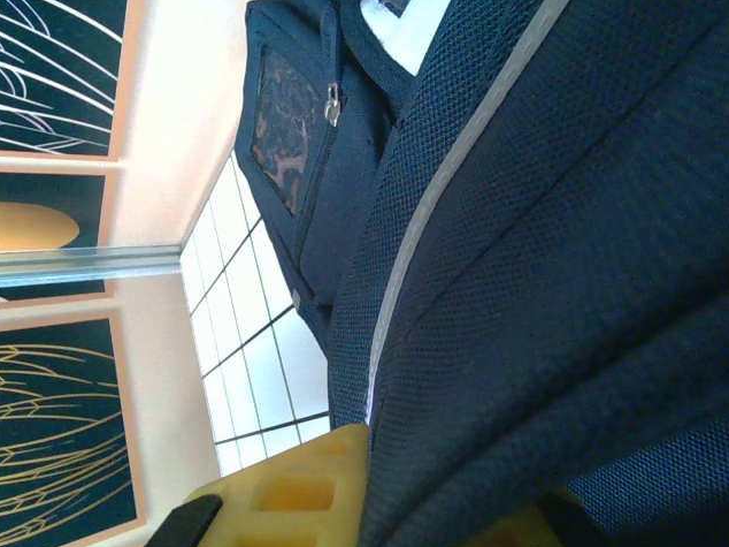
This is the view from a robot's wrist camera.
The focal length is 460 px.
Prompt: which is deeper the point at (198, 417) or the point at (175, 42)
Response: The point at (198, 417) is further away.

Prompt: what is distance of the point at (16, 306) to the camera
Response: Maybe 67.2 centimetres.

Prompt: Estimate how far from the lens the point at (47, 415) is.
Response: It's 64.4 centimetres away.

Prompt: For my depth test, please say which of the point at (78, 167) and the point at (86, 513) is the farther object.
Response: It's the point at (86, 513).

Prompt: Depth estimate for the point at (44, 29), please.
Response: Estimated at 35.7 centimetres.

Prompt: The point at (86, 513) is how far from the point at (47, 415)?
Response: Somewhere around 14.9 centimetres.

